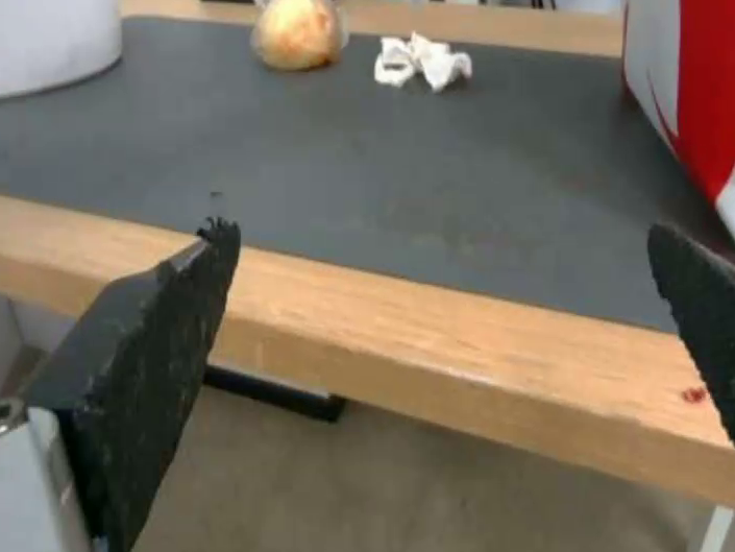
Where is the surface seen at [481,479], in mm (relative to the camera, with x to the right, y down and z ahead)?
(249, 330, 1110)

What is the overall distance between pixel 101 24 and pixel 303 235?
33.3 cm

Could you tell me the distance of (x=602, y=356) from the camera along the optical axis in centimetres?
21.7

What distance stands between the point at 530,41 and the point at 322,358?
47.4cm

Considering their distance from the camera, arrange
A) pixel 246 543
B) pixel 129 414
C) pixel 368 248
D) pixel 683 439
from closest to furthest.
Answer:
pixel 129 414
pixel 683 439
pixel 368 248
pixel 246 543

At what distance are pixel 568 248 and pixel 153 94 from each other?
37.7 centimetres

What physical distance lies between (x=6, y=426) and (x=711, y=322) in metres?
0.123

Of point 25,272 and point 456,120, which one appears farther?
point 456,120

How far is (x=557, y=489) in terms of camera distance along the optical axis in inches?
42.71

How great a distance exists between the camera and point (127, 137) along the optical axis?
402 millimetres

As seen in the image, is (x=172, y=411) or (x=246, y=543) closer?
(x=172, y=411)

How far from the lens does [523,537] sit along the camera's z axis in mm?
1016

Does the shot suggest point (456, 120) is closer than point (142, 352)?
No

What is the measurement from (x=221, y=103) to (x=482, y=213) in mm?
261

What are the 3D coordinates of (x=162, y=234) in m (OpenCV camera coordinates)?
(-0.117, -0.019, 0.303)

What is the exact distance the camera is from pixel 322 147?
37.5 cm

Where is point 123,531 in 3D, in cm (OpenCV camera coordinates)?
(-3.8, 3.0, 8.4)

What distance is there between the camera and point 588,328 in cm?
22.9

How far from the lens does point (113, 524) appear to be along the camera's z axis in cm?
8.3

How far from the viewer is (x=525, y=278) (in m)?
0.256

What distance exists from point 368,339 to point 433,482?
944 millimetres

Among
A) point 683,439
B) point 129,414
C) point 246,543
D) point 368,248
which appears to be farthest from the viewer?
point 246,543

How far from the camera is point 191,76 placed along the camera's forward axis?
508 millimetres
